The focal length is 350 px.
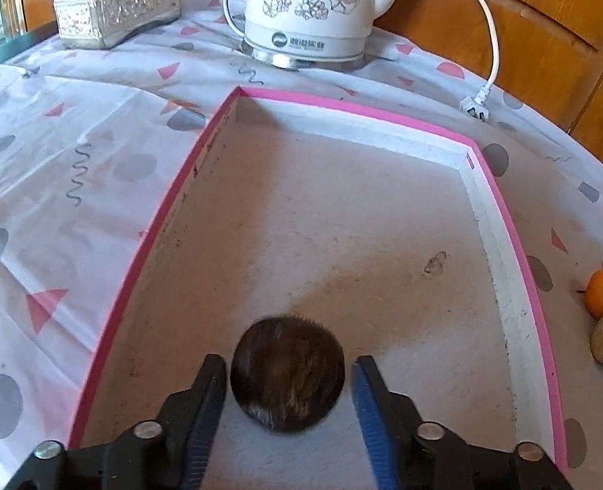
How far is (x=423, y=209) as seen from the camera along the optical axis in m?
0.218

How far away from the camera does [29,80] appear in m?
0.298

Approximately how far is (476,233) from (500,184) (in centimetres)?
9.1

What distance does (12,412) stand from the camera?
0.330 ft

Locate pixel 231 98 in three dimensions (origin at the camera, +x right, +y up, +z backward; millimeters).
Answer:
(-48, 103, -226)

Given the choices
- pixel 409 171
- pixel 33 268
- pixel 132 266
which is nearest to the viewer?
pixel 132 266

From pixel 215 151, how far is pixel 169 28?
0.361 metres

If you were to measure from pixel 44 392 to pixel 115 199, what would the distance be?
12.1cm

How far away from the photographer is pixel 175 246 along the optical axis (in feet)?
0.546

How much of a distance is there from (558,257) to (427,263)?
0.470 ft

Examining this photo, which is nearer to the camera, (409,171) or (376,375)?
(376,375)

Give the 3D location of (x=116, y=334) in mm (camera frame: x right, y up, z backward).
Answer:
(-68, -32, -112)

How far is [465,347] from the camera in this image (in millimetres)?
157

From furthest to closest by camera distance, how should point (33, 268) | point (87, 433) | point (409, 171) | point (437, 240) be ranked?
point (409, 171) → point (437, 240) → point (33, 268) → point (87, 433)

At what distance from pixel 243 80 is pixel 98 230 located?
20.7 centimetres

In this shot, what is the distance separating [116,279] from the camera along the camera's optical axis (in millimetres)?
155

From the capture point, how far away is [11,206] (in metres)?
0.173

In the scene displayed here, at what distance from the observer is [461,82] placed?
0.382m

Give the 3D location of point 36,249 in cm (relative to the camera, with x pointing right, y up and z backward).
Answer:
(-15.0, 0.1, -15.6)

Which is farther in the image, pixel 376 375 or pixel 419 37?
pixel 419 37

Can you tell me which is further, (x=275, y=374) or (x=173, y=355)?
(x=173, y=355)

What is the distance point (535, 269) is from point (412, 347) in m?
0.133

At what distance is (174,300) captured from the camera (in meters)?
0.149
